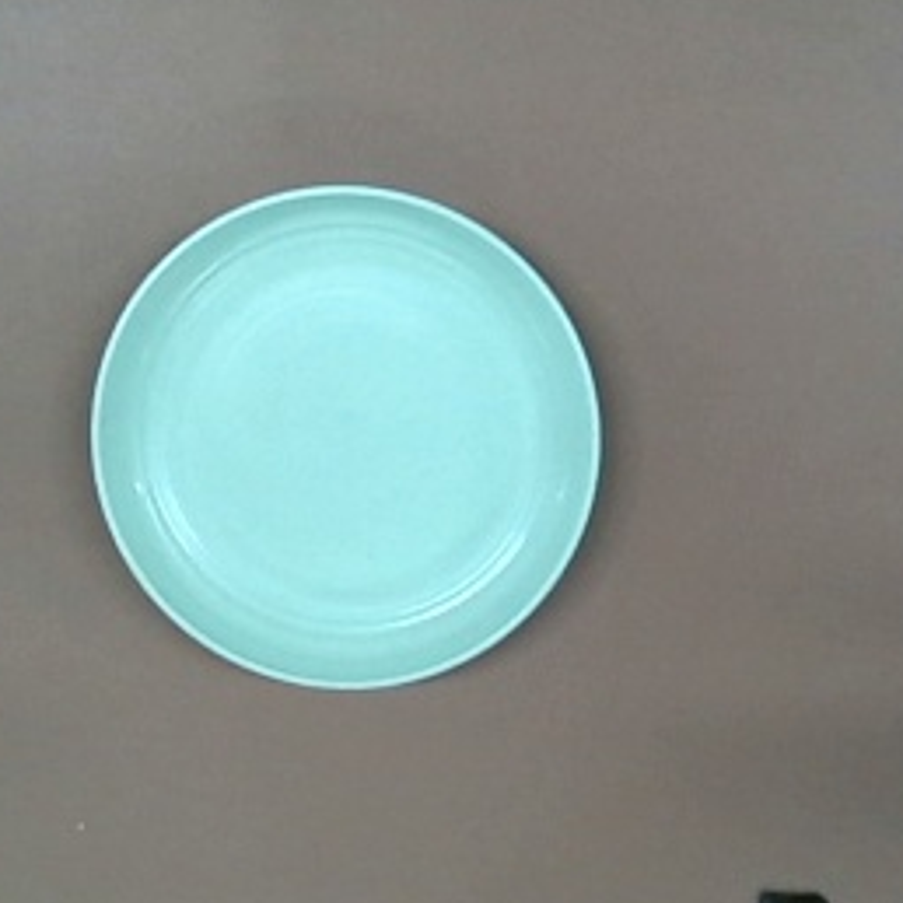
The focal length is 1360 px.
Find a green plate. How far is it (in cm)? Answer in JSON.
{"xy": [348, 404], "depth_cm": 54.4}
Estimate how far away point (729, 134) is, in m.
0.53
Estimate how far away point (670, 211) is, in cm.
53.6
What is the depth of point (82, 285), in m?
0.55
